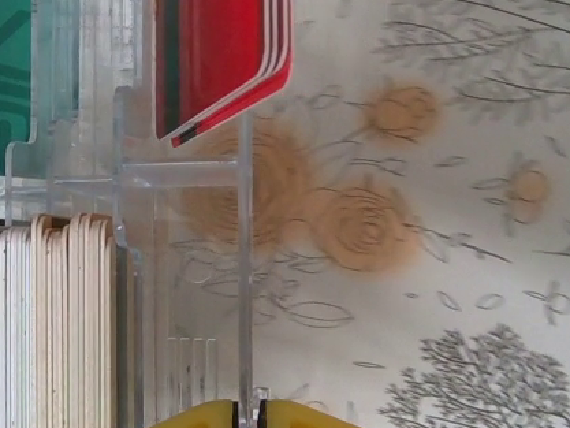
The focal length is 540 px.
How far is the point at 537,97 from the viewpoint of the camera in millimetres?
171

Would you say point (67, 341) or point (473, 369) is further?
point (473, 369)

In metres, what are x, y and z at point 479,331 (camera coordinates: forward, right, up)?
(0.170, 0.060, -0.037)

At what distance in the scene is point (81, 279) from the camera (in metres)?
0.097

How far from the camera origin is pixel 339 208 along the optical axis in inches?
6.92

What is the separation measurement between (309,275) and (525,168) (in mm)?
75

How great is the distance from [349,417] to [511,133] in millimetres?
103

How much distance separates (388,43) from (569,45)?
0.177 feet

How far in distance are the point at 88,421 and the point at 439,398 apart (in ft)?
0.377

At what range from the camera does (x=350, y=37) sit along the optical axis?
0.178 meters

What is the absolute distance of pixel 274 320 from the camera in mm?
177

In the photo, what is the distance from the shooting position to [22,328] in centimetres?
9.8

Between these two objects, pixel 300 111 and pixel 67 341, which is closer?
pixel 67 341

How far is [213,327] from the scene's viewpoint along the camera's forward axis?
172 mm

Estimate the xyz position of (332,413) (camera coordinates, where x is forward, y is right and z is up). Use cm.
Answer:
(17.3, 1.5, -6.5)

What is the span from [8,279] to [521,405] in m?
0.151

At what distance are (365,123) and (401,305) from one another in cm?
5.9

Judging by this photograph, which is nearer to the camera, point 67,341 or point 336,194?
point 67,341

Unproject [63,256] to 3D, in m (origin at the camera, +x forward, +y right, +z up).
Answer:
(0.096, -0.041, -0.008)

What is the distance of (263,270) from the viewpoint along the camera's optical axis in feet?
0.582

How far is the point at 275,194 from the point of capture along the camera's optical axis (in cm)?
17.8
